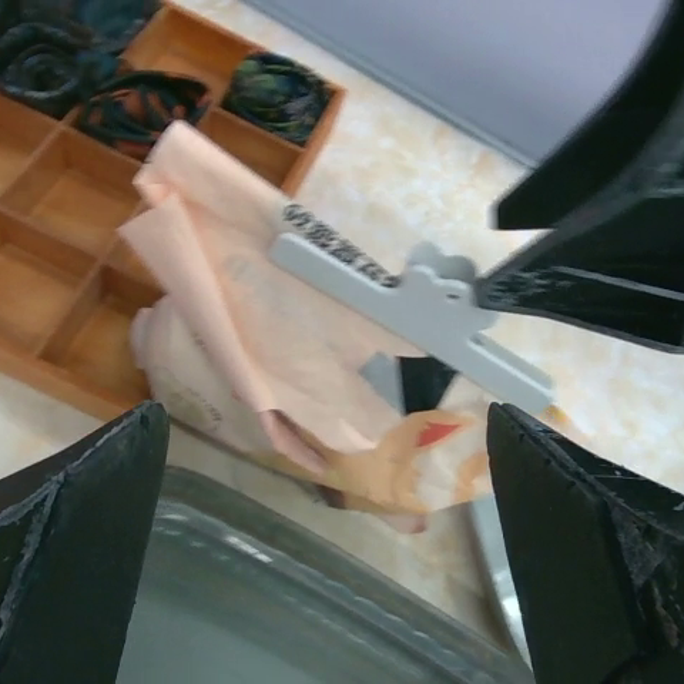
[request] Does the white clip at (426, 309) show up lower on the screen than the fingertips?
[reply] No.
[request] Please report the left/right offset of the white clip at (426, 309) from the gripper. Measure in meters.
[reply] Probably 0.04 m to the right.
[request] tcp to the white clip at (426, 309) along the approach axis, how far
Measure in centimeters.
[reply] Looks like 10 cm.
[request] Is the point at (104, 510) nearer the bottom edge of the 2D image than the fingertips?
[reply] Yes.
